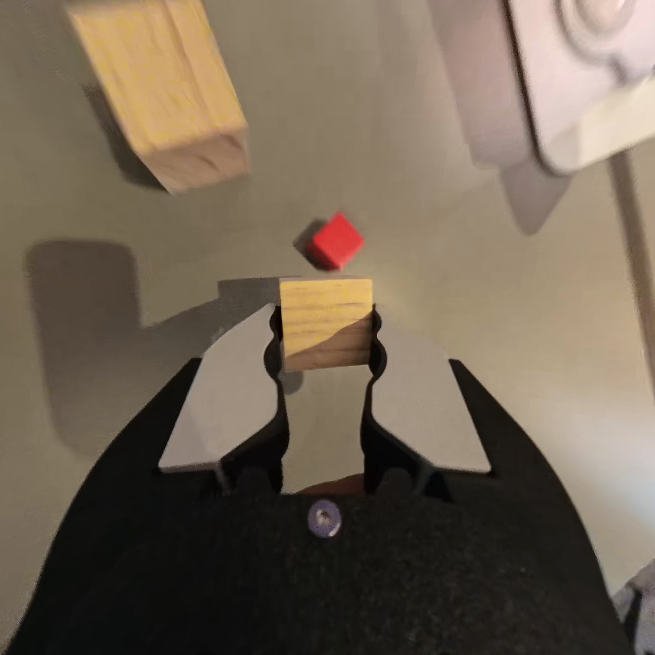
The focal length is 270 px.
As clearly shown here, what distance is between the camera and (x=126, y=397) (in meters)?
0.174

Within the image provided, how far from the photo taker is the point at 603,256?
262mm

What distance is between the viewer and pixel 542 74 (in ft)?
0.706

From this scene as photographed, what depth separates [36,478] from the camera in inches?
6.53

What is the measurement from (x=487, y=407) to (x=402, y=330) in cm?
4.0

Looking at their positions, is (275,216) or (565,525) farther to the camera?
(275,216)

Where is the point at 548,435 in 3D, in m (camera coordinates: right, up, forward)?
(0.219, -0.107, 0.272)

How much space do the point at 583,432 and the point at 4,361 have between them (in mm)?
473

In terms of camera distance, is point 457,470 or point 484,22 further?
point 484,22

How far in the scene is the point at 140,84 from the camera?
0.115m

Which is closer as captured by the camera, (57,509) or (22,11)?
(22,11)

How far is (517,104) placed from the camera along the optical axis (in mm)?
218

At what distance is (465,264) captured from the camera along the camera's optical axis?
22.5 cm

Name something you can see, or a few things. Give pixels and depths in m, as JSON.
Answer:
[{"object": "medium wooden cube", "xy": [325, 320], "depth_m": 0.116}]

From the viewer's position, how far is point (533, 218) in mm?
236

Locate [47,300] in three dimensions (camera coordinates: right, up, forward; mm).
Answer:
(-160, 16, 157)

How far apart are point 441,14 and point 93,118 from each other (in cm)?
23.8

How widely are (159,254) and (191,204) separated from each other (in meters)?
0.037
